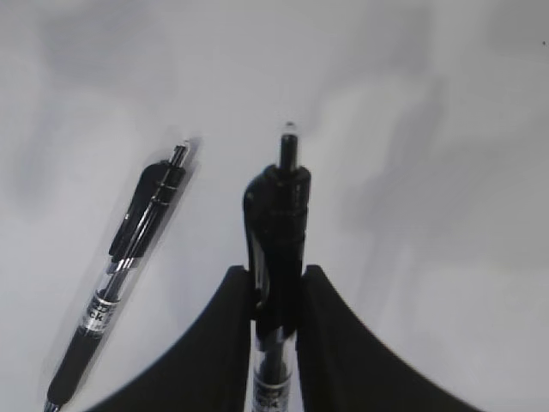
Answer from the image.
dist the black pen at (276,223) to the point at (449,43): 13 centimeters
farther object (the point at (395,27) | the point at (320,299)): the point at (395,27)
sensor-to-black pen at (276,223) distance: 10 centimeters
Euclidean distance the point at (131,317) to the point at (395,27): 17 centimeters
